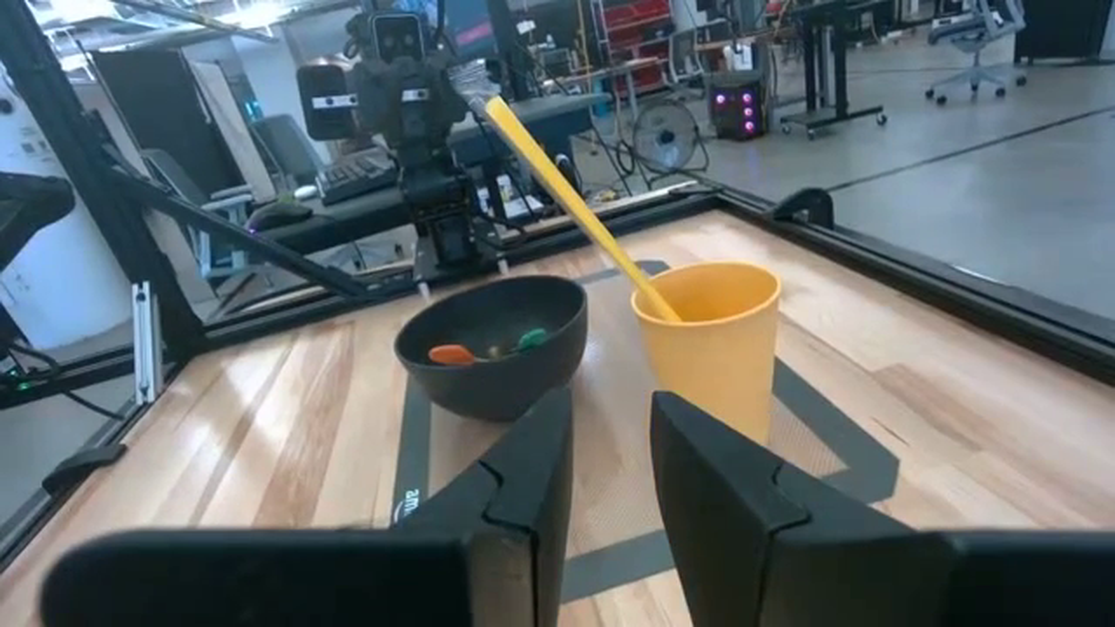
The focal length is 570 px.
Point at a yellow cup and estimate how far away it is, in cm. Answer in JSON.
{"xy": [709, 350], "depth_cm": 28.6}
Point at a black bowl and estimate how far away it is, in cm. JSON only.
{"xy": [490, 391], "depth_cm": 37.2}
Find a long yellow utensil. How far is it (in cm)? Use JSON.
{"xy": [500, 115], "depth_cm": 19.3}
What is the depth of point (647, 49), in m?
4.873
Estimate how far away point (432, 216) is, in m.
0.709
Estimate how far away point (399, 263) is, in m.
0.838
